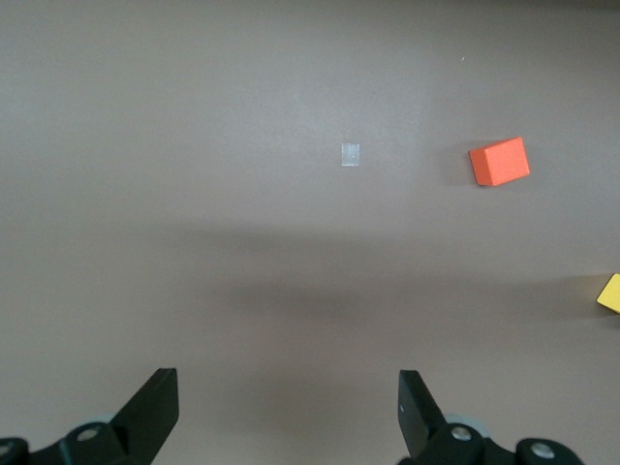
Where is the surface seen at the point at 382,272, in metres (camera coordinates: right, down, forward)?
(0.100, 0.052, 0.544)

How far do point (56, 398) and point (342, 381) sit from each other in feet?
1.449

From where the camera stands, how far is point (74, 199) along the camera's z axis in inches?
20.52

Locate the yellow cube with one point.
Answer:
(610,294)

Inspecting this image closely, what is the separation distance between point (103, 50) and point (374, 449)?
70.0 cm

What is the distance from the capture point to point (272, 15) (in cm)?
48.3

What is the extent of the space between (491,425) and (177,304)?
1.714 ft

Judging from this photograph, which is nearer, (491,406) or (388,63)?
(388,63)

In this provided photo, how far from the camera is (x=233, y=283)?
54.5 cm

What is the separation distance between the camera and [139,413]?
11.9cm

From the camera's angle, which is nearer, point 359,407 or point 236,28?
point 236,28

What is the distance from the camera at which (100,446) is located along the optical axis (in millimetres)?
100

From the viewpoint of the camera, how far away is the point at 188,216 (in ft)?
1.731

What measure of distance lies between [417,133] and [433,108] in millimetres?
38

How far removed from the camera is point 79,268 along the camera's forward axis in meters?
0.539

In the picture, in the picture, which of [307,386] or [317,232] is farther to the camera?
[307,386]

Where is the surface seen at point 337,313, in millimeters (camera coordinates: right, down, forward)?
(36, 113, 555)

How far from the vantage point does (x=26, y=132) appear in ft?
1.655
